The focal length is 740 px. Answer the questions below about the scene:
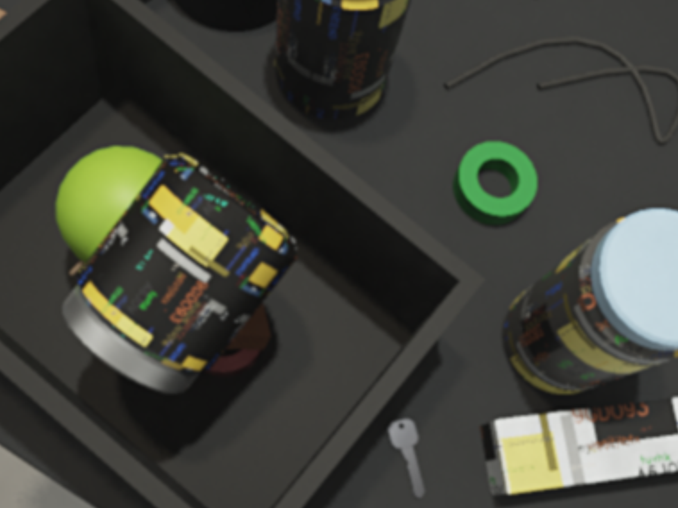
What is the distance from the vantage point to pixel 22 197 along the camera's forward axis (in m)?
0.512

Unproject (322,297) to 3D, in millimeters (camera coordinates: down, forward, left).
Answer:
(31, 511, 11)

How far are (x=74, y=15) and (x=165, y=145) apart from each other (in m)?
0.109

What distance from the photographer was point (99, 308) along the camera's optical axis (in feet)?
1.142

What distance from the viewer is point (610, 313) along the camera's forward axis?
0.376 meters

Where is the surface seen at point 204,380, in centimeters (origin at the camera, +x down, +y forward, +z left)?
(8.4, 48.4, 8.9)

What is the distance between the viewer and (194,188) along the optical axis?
0.344 meters

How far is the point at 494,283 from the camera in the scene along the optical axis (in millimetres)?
531

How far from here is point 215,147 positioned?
0.506 m

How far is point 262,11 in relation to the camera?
1.843 ft

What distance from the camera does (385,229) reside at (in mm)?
417

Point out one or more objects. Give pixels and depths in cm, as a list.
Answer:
- key [406,444]: 48.3 cm
